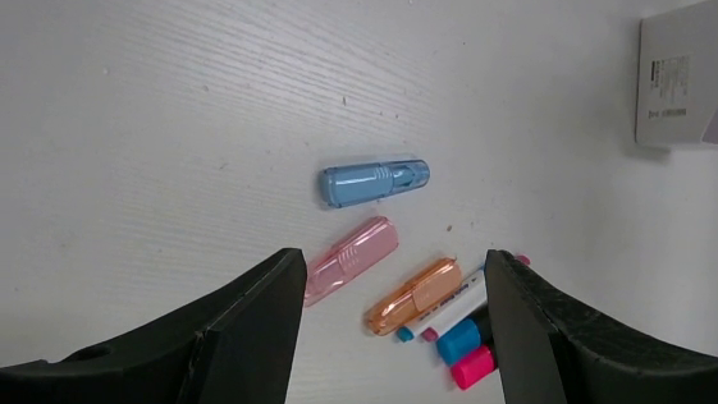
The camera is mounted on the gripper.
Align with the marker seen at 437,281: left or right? right
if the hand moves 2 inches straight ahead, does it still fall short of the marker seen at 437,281 yes
